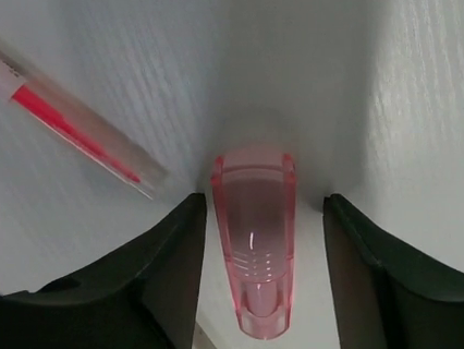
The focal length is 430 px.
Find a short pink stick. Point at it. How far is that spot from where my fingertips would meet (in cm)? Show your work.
Where the fingertips would meet: at (264, 200), depth ≈ 14.9 cm
Short pink stick: at (256, 253), depth ≈ 14.5 cm
Forward = object depth − fingertip depth = 14.5 − 14.9 = -0.4 cm
Right of the fingertips ≈ -0.3 cm
Down from the fingertips ≈ 1.7 cm
Distance = √(forward² + right² + down²) = √((-0.4)² + (-0.3)² + 1.7²) = 1.8 cm
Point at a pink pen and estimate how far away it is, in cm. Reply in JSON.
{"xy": [48, 117], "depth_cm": 13.0}
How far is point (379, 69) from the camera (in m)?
0.126
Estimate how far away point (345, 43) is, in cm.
12.2
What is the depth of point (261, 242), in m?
0.143
